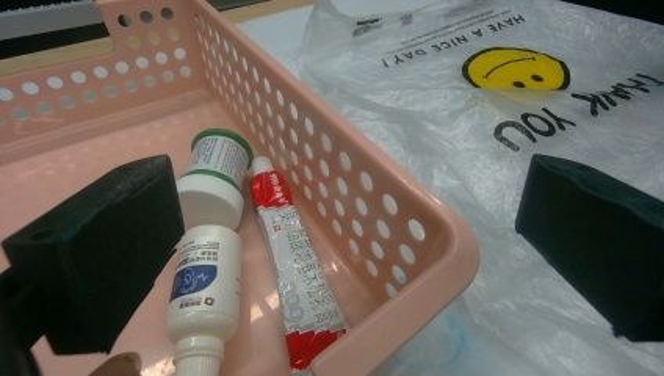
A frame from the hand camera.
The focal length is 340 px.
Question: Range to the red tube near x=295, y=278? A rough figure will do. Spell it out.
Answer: Seventeen centimetres

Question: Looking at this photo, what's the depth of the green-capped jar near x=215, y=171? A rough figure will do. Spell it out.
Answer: Nineteen centimetres

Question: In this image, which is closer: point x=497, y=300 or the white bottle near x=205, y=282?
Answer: The white bottle near x=205, y=282

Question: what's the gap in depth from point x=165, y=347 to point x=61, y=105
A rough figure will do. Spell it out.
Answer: Nine centimetres

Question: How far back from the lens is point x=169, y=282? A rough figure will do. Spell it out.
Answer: Eighteen centimetres

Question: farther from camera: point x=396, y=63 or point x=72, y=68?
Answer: Point x=396, y=63

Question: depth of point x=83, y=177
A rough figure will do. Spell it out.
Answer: Twenty-three centimetres

